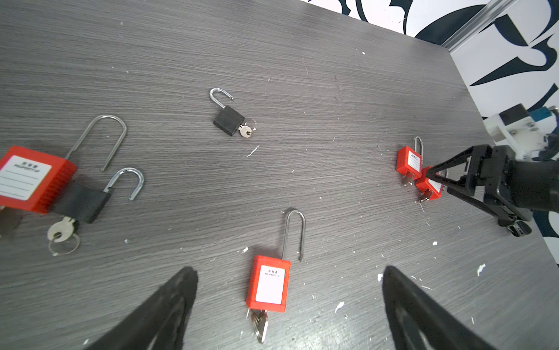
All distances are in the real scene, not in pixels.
need distance point x=81, y=243 to point x=269, y=159
A rough figure will do. Answer in a sentence.
My estimate is 20 cm.
Based on this photo, what's the distance between point x=236, y=183 and point x=336, y=132? A rough figure will do. Tell me briefly.
Around 19 cm.
What's the range from the camera to point x=336, y=132? A rough figure will do. Answer in a sentence.
Point x=336, y=132 sits about 34 cm away.
Estimate depth: point x=246, y=119. A rough figure will do. Answer in a sentence.
It's 28 cm away.
How much further from the lens than point x=81, y=243 is point x=111, y=28? A rough figure will do. Answer in a sentence.
My estimate is 8 cm.
